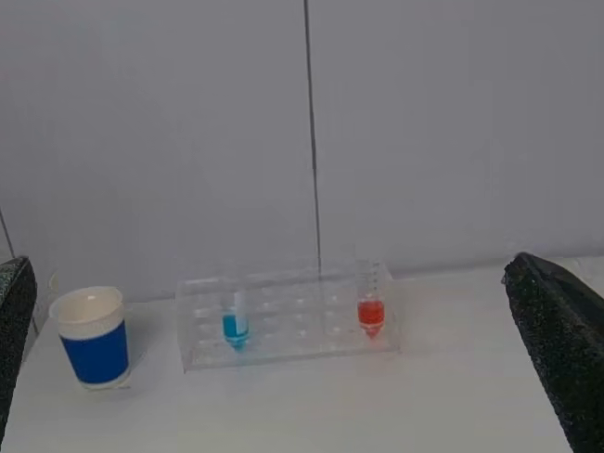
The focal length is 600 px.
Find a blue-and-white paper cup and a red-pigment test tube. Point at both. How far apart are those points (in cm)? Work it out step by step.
Blue-and-white paper cup: at (92, 338), depth ≈ 60.6 cm
Red-pigment test tube: at (370, 304), depth ≈ 63.6 cm
Difference across the image ≈ 29.1 cm
Depth difference = 63.6 - 60.6 = 3.0 cm
Straight-line distance = sqrt(difference across the image^2 + depth difference^2) = sqrt(29.1^2 + 3.0^2) = 29.3 cm
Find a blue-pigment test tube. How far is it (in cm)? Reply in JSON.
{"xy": [235, 326], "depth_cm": 65.2}
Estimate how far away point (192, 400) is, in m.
0.61
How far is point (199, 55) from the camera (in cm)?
66.8
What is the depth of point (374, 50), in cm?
66.5
